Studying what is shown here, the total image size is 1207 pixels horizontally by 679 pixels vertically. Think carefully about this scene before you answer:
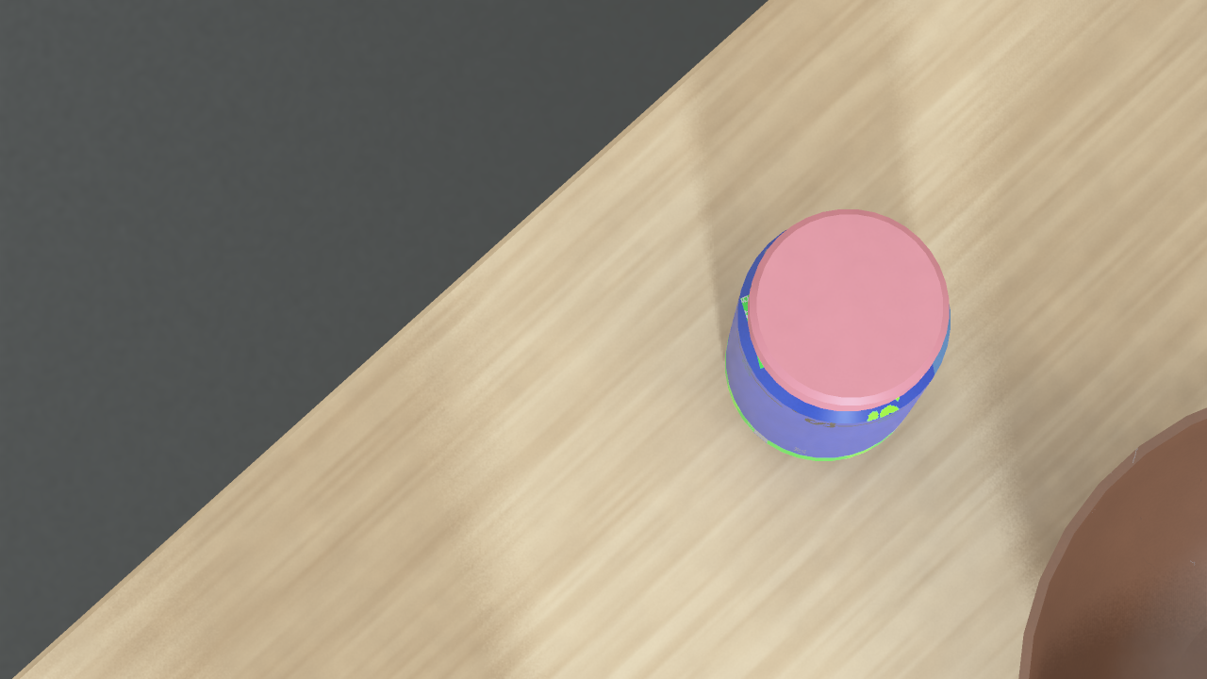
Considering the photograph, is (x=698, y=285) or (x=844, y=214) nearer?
(x=844, y=214)

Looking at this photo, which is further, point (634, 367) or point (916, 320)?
point (634, 367)

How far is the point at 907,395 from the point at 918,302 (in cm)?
3.0

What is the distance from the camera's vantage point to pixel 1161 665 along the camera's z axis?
0.959 metres

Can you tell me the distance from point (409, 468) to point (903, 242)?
19.0cm

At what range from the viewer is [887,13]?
100.0 centimetres

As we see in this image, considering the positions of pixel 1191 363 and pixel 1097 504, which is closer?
pixel 1097 504

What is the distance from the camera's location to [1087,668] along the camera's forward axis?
37.10 inches

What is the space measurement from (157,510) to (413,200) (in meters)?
0.217

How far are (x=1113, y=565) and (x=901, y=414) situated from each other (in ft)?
0.288

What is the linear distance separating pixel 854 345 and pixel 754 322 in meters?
0.029

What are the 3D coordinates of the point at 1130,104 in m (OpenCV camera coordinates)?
(0.172, -0.077, 0.996)

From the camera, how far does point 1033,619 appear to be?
890mm

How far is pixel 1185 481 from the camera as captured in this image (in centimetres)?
93.6

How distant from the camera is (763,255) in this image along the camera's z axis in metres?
0.895

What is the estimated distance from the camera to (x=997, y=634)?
38.01 inches

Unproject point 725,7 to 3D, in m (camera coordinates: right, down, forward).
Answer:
(0.067, -0.183, 1.677)

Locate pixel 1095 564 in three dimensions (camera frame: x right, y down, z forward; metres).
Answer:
(0.151, 0.069, 0.932)

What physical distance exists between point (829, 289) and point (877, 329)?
18 mm

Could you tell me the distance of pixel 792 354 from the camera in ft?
2.857

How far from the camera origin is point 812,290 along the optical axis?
0.874 meters
